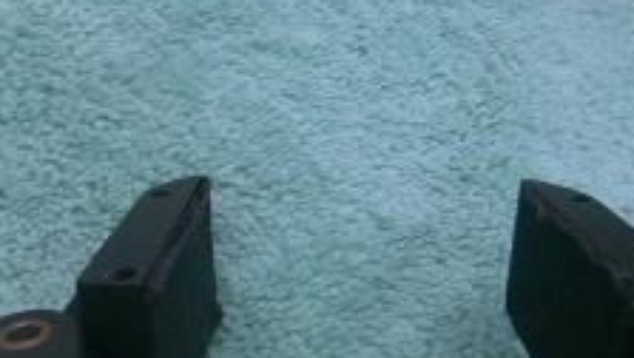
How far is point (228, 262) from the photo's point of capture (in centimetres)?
9.9

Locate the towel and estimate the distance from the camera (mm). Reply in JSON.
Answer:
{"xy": [319, 24], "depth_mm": 137}

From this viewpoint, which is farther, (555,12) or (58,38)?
(555,12)

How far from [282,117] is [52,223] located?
4.5cm

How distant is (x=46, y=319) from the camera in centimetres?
7.0

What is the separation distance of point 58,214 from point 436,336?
0.209 ft

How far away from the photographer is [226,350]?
9.2 centimetres

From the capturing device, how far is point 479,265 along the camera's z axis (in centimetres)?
10.9

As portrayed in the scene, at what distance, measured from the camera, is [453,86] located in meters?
0.137

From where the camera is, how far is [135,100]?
0.111 m

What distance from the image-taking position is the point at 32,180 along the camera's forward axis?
99 millimetres

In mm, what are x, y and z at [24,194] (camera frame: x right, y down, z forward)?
(-46, 3, 98)

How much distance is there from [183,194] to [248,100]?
3.2cm

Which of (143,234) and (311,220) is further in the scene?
(311,220)

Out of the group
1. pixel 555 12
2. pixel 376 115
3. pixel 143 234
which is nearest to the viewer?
pixel 143 234

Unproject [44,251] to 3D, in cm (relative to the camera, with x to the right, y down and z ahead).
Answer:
(-4.2, 1.1, 9.4)

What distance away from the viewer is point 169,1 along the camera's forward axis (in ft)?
0.421
